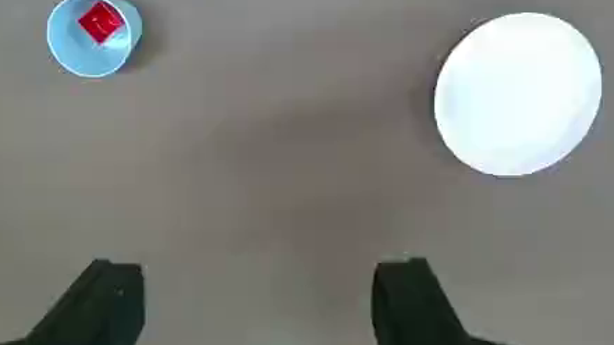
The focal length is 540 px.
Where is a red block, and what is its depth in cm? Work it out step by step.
Position in the image: (99, 24)
Endpoints: (89, 34), (114, 8)
Apparent span = √((114 - 89)² + (34 - 8)²) = 36 px
Real span ≈ 3.6 cm
Distance from the camera = focal length × real span / apparent span = 540 × 3.6 / 36 = 54.0 cm
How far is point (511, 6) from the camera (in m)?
0.572
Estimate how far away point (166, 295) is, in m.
0.659
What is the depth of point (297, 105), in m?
0.596
